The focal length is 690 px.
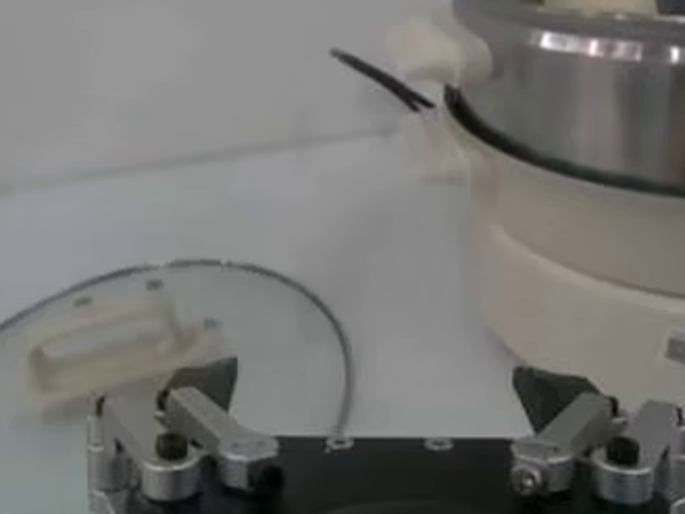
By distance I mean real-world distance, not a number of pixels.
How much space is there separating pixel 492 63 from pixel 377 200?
286 millimetres

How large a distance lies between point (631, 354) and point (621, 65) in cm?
14.8

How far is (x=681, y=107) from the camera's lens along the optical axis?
0.863 ft

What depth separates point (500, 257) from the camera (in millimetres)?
384

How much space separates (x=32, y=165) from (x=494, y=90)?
530 millimetres

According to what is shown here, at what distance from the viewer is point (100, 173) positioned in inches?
27.56

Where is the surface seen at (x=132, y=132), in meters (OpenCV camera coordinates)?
(-0.211, -0.125, 0.679)

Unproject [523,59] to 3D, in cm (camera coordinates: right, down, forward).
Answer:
(8.0, -8.8, 29.8)

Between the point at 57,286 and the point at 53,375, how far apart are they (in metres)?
0.161

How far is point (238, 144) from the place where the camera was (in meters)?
0.700

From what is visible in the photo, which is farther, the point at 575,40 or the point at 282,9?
the point at 282,9

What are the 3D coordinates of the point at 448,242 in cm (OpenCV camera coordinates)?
(8.3, -1.2, 53.5)

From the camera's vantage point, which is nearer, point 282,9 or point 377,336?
point 377,336

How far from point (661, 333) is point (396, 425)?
0.148 m

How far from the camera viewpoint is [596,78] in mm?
276

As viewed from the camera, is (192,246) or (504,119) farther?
(192,246)

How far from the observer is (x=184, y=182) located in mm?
667

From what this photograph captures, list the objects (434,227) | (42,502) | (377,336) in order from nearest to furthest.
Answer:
(42,502) → (377,336) → (434,227)

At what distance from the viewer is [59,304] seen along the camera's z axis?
1.674 feet

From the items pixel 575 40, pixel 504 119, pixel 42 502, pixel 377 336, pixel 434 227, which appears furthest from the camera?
pixel 434 227

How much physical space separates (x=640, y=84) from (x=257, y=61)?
1.487 ft

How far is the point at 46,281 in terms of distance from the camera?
1.778 feet

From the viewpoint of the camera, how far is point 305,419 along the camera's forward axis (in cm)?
39.3
